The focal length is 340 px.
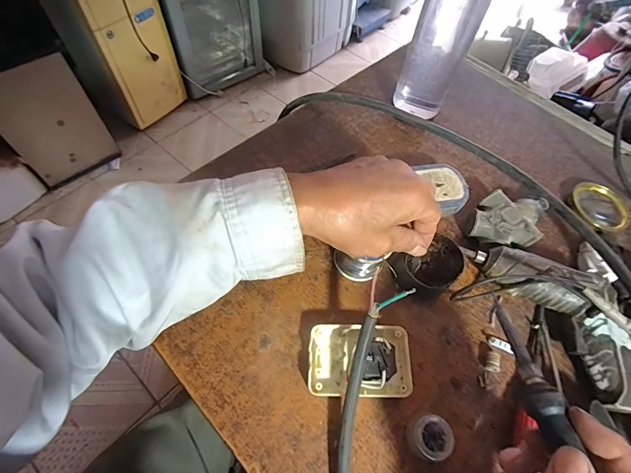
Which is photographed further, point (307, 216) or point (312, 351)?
point (312, 351)

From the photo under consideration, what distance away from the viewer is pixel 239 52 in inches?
65.82

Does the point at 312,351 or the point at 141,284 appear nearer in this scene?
the point at 141,284

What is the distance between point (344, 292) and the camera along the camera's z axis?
1.136 ft

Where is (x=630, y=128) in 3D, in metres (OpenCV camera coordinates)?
(1.292, -0.441, 1.405)

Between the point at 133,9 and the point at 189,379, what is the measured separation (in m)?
1.295

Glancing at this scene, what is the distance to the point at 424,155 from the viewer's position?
1.465ft

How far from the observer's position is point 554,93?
5.074 feet

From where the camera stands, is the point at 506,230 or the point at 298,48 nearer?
the point at 506,230

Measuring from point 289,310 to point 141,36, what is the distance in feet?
4.265

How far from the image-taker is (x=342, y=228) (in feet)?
0.828

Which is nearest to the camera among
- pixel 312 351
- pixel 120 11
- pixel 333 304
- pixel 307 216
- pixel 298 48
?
pixel 307 216

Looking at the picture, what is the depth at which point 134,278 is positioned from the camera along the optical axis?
253mm

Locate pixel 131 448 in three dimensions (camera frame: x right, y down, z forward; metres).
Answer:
(-0.269, 0.310, 0.502)

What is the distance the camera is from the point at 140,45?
1220 millimetres

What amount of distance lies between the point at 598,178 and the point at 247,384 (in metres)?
0.492

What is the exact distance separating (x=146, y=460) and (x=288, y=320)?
13.80 inches

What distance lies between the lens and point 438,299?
0.351 m

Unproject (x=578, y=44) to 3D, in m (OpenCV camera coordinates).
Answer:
(1.400, -1.020, 1.821)

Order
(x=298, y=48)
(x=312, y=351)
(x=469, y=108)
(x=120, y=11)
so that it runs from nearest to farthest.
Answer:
(x=312, y=351), (x=469, y=108), (x=120, y=11), (x=298, y=48)

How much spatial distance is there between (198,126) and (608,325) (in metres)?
1.575

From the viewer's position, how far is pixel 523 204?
378mm

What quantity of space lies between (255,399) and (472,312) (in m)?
0.227
